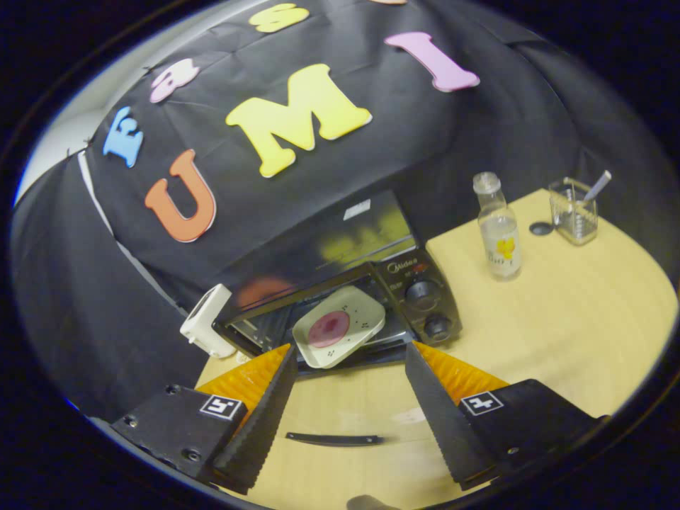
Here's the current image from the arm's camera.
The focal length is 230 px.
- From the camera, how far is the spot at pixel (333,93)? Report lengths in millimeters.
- 468 mm
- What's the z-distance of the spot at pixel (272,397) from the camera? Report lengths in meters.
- 0.086 m
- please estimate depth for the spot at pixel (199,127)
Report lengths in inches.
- 20.4 in
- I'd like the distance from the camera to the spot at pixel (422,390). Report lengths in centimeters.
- 9.9 cm
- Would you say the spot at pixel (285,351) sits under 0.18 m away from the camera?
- yes
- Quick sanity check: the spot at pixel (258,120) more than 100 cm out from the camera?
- no
